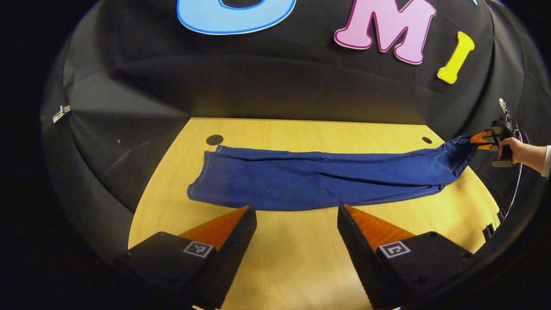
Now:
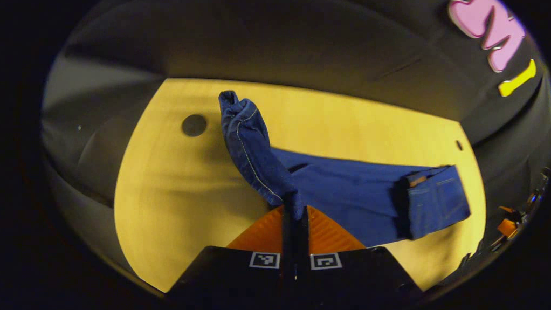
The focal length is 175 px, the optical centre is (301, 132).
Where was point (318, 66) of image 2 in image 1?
[284, 100]
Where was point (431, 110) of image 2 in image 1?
[386, 118]
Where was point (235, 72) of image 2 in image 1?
[236, 112]
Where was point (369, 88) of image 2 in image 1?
[323, 110]
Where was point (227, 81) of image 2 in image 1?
[232, 118]
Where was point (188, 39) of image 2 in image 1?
[210, 89]
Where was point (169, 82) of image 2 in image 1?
[193, 120]
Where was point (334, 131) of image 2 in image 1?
[303, 140]
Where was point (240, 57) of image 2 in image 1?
[240, 101]
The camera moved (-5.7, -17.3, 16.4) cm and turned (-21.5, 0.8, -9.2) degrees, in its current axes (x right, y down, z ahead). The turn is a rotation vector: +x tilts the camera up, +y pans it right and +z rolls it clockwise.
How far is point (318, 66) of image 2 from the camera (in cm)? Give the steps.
Match in image 1: (284, 100)
Lens distortion: too large to triangulate
Depth by eye: about 29.4 cm
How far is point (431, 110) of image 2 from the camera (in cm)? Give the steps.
Match in image 1: (386, 118)
Lens distortion: too large to triangulate
Depth by eye: about 46.8 cm
